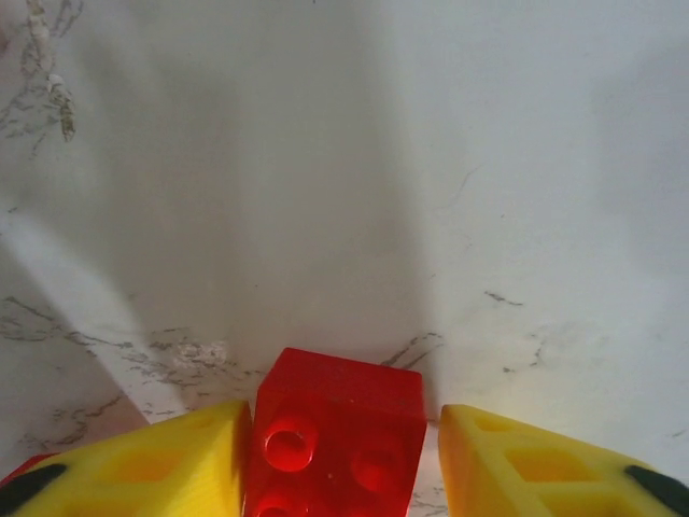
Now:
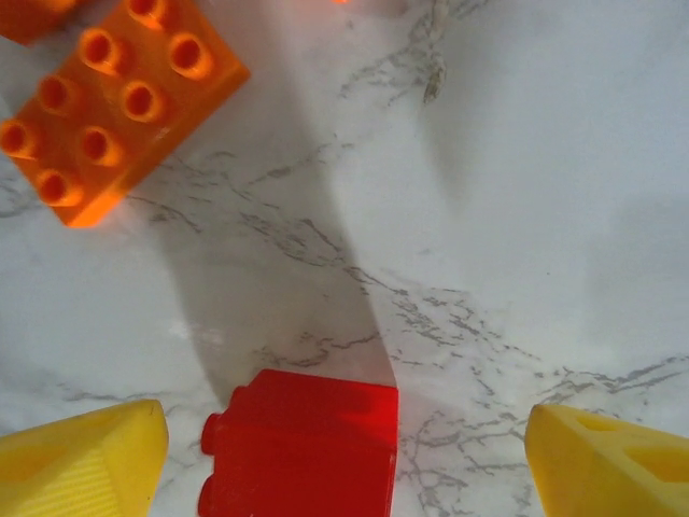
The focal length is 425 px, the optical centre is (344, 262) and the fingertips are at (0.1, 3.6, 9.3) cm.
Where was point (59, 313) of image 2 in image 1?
out of view
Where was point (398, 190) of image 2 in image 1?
[80, 241]
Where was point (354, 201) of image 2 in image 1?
[45, 266]
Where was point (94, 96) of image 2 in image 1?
out of view
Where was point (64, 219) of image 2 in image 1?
out of view
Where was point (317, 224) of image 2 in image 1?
[21, 299]
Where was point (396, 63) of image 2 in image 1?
[22, 106]
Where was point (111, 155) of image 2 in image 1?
out of view
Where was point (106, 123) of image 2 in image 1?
out of view
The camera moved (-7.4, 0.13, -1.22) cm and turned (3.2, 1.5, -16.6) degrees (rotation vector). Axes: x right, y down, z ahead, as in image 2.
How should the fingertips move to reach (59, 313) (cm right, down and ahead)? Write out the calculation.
In image 1: out of view, so can't triangulate
Depth ≈ 12.5 cm
Right of the camera = (x - centre x) × depth / focal length = (59 - 344) × 12.5 / 425 = -8.4 cm
Down from the camera = (y - centre y) × depth / focal length = (313 - 262) × 12.5 / 425 = 1.5 cm
From the fingertips = (right, down, depth) - fingertips = (-8.4, 1.5, 12.5) - (0.1, 3.6, 9.3) = (-8.5, -2.1, 3.2) cm
Would the fingertips close on that exact spot? no
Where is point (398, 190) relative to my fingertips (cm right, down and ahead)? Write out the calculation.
In image 1: (80, 241)
Lens distortion: small
Without the rotation = (80, 241) rotated by (-3.2, -1.5, 16.6) degrees = (80, 187)
Shift in x = 80 - 398 = -318 px
Pixels from centre = 80 - 344 = -264 px
Depth = (focal length × move right - pixels from centre × move ahead) / shift = (425 × (-7.4) - (-264) × (-1.22)) / (-318) = (-3145 - 322.08) / (-318) = -3467.08 / (-318) = 10.9 cm
Right of the camera = (x - centre x) × depth / focal length = (398 - 344) × 10.9 / 425 = 1.4 cm
Down from the camera = (y - centre y) × depth / focal length = (190 - 262) × 10.9 / 425 = -1.8 cm
From the fingertips = (right, down, depth) - fingertips = (1.4, -1.8, 10.9) - (0.1, 3.6, 9.3) = (1.3, -5.4, 1.6) cm
Would the fingertips close on that exact spot? no
